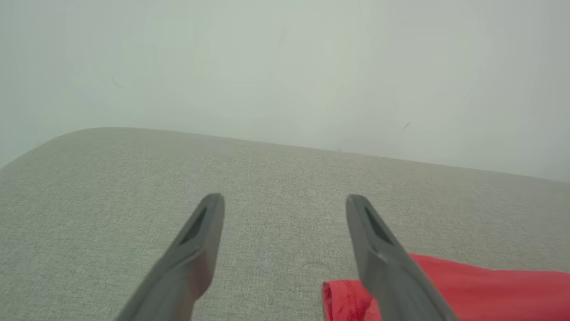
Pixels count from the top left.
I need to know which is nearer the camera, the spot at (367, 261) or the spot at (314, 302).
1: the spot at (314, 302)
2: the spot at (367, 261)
2: the spot at (367, 261)
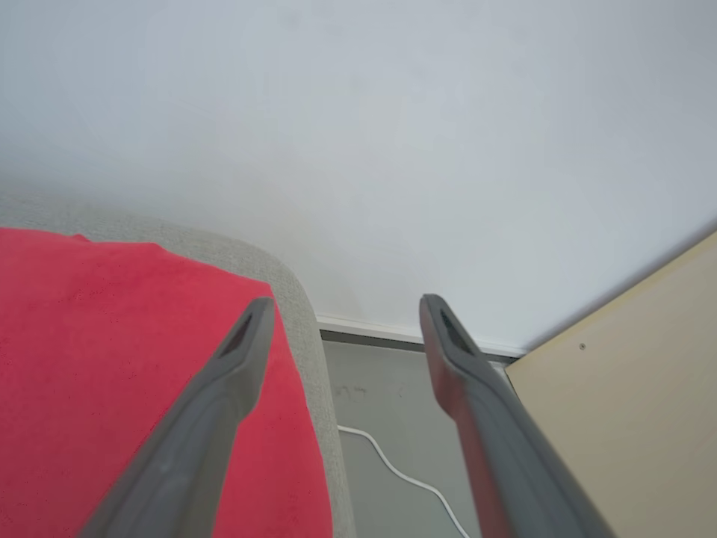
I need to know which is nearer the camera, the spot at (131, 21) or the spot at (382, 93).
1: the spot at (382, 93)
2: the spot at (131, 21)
2: the spot at (131, 21)
